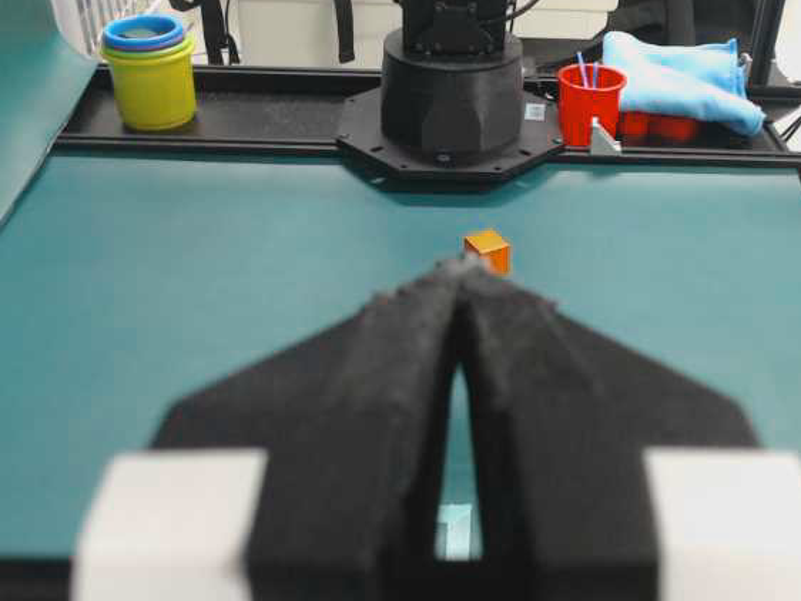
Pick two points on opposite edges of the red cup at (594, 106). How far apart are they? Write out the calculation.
Physical size: about 5.5 cm
Endpoints: (559, 106), (619, 106)
Size in the image = 619 - 559 = 60 px
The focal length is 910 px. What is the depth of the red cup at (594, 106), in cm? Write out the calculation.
Distance = focal length * physical size / size in the image = 910 * 5.5 / 60 = 83.4 cm
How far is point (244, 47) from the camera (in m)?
1.48
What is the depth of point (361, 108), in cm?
85.5
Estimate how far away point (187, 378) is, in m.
0.57
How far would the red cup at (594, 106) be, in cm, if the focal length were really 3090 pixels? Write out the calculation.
Distance = focal length * physical size / size in the image = 3090 * 5.5 / 60 = 283.2 cm
